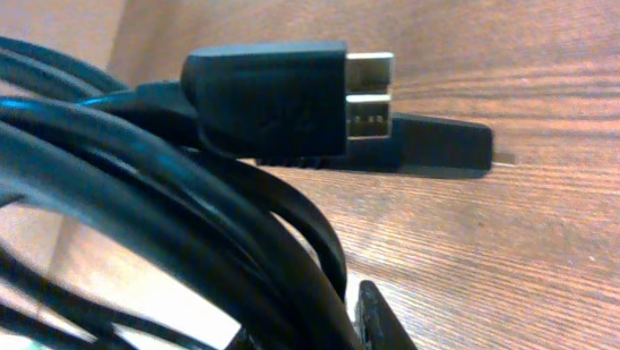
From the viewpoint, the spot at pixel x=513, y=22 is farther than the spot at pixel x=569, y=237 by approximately 3.9 cm.
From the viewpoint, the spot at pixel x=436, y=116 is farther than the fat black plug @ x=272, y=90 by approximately 15.6 cm.
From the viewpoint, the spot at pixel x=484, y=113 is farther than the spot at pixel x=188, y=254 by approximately 13.6 cm.
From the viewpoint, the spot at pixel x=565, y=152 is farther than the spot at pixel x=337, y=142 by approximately 10.3 cm.
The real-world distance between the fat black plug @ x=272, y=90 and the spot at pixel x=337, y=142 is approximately 1.4 cm.
